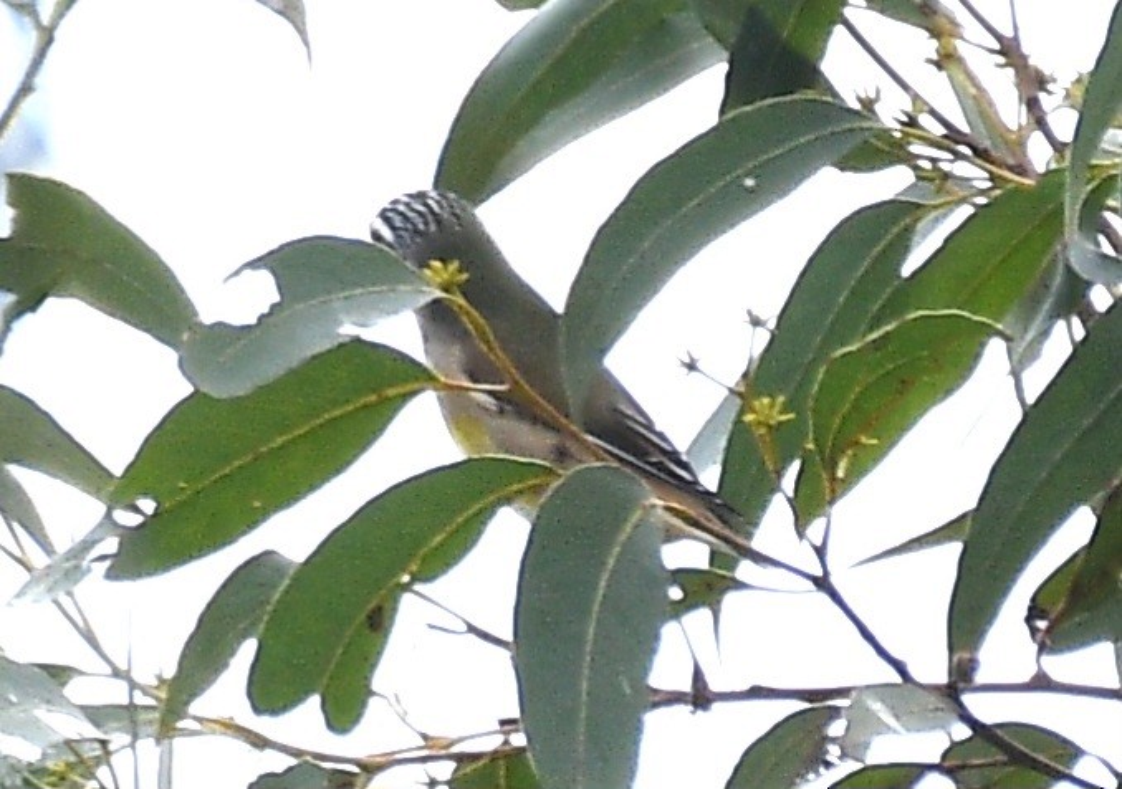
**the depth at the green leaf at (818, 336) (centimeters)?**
50.9 cm

